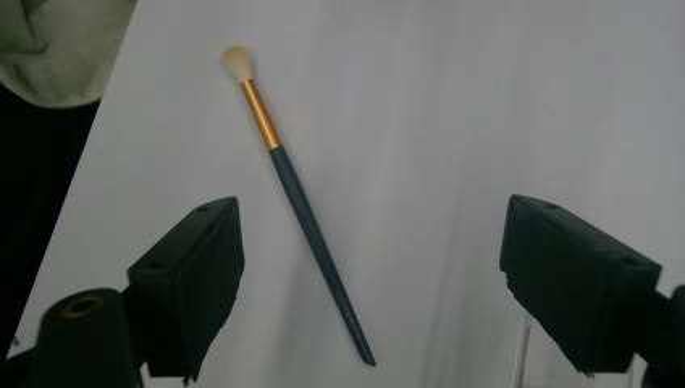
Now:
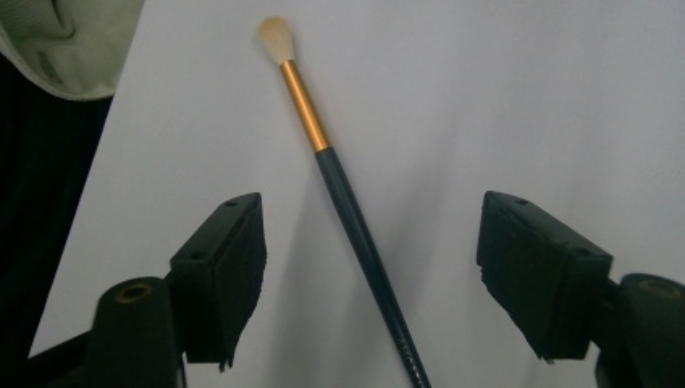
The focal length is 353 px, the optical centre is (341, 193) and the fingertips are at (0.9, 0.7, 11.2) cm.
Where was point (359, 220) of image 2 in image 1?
[309, 214]
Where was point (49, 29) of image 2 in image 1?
[23, 44]
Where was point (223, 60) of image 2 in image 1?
[194, 78]
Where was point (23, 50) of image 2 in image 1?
[4, 64]
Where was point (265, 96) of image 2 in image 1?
[229, 107]
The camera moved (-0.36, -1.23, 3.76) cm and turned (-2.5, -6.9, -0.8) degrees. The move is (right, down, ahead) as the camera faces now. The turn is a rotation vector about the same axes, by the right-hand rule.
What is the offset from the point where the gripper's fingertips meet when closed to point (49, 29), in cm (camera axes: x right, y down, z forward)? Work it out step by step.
Same point in image 1: (23, 44)
Lens distortion: small
Corrected for the turn = (23, 44) rotated by (2.5, 6.9, 0.8) degrees = (90, 37)
Parallax in x = 90 - 49 = 41 px
Pixels from centre = 90 - 341 = -251 px
Depth = (focal length * move right - pixels from centre * move ahead) / parallax = (353 * (-0.36) - (-251) * 3.76) / 41 = (-127.08 - (-943.76)) / 41 = 816.68 / 41 = 19.9 cm
Right of the camera ≈ -16.7 cm
Down from the camera ≈ -9.3 cm
Offset = (right, down, depth) - fingertips = (-16.7, -9.3, 19.9) - (0.9, 0.7, 11.2) = (-17.6, -10.0, 8.7) cm
Between the fingers? no
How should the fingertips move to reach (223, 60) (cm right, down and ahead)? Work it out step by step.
Same point in image 1: (194, 78)
Lens distortion: small
Corrected for the turn = (194, 78) rotated by (2.5, 6.9, 0.8) degrees = (242, 64)
Parallax in x = 242 - 223 = 19 px
Pixels from centre = 242 - 341 = -99 px
Depth = (focal length * move right - pixels from centre * move ahead) / parallax = (353 * (-0.36) - (-99) * 3.76) / 19 = (-127.08 - (-372.24)) / 19 = 245.16 / 19 = 12.9 cm
Right of the camera = (x - centre x) * depth / focal length = (223 - 341) * 12.9 / 353 = -4.3 cm
Down from the camera = (y - centre y) * depth / focal length = (60 - 193) * 12.9 / 353 = -4.9 cm
Offset = (right, down, depth) - fingertips = (-4.3, -4.9, 12.9) - (0.9, 0.7, 11.2) = (-5.2, -5.6, 1.7) cm
Between the fingers? no
